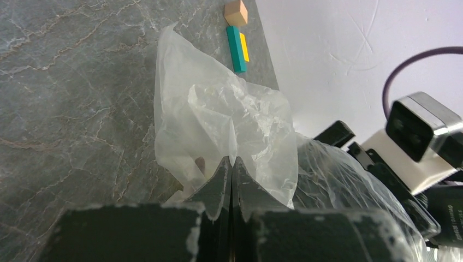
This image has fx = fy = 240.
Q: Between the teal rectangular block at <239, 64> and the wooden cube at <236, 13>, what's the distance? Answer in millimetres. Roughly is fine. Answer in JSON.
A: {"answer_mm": 81}
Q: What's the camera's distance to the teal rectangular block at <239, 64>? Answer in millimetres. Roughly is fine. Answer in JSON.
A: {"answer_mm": 397}
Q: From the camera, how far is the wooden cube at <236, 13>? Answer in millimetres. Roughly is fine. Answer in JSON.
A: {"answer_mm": 385}
